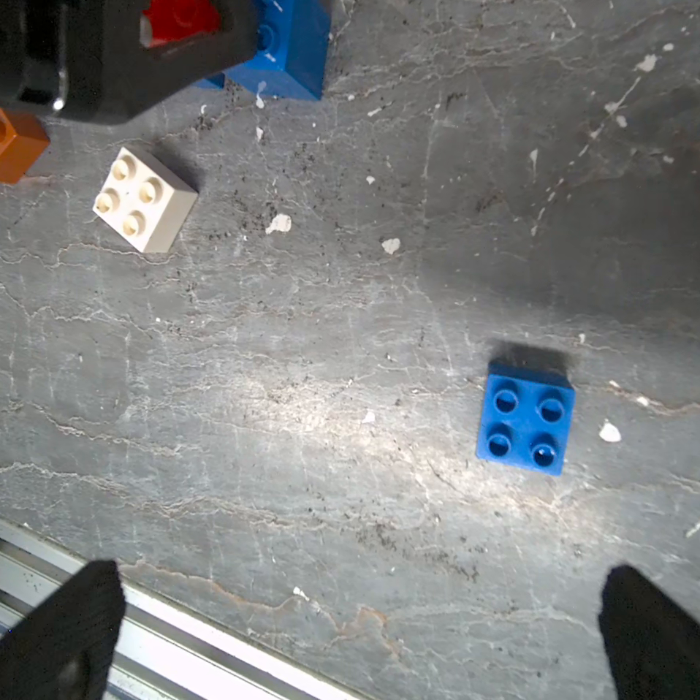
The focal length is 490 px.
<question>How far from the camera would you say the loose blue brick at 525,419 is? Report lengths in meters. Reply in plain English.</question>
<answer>The range from the camera to the loose blue brick at 525,419 is 0.183 meters.</answer>
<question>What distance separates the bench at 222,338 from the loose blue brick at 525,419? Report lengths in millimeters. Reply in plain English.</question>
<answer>The distance separating the bench at 222,338 and the loose blue brick at 525,419 is roughly 139 millimeters.</answer>
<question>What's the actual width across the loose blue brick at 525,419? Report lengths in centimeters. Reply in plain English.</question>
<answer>Width-wise, the loose blue brick at 525,419 comes in at 3.1 centimeters.</answer>
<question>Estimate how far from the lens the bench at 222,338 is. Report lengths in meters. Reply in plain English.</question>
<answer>From the lens, the bench at 222,338 is about 0.233 meters away.</answer>
